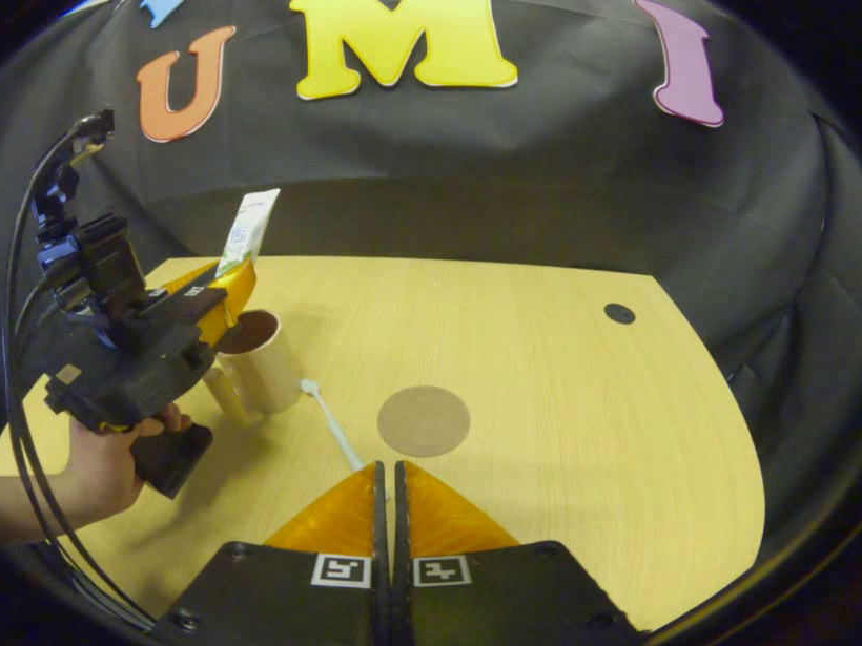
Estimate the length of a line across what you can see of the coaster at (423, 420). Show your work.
Physical size ≈ 9.3 cm
Opposite edges: (377, 421), (470, 421)
Apparent size = 470 - 377 = 93 px
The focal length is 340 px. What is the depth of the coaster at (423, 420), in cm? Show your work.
Distance from the camera = focal length · physical size / apparent size = 340 · 9.3 / 93 = 34.0 cm
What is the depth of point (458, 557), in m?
0.07
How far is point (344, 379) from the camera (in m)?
0.38
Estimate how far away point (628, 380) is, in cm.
33.2
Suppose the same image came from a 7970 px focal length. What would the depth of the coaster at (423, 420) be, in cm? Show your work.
Distance from the camera = focal length · physical size / apparent size = 7970 · 9.3 / 93 = 797.0 cm
